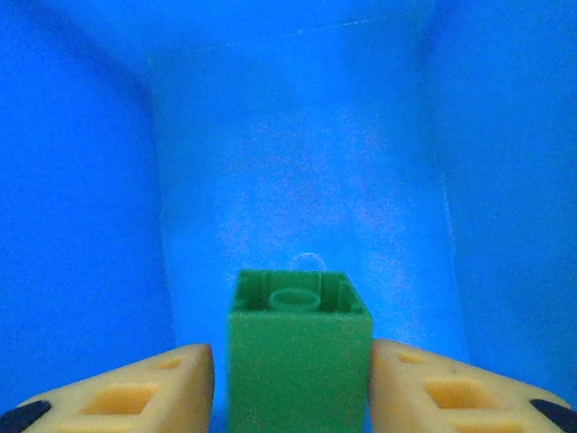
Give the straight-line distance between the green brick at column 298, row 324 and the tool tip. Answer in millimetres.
16
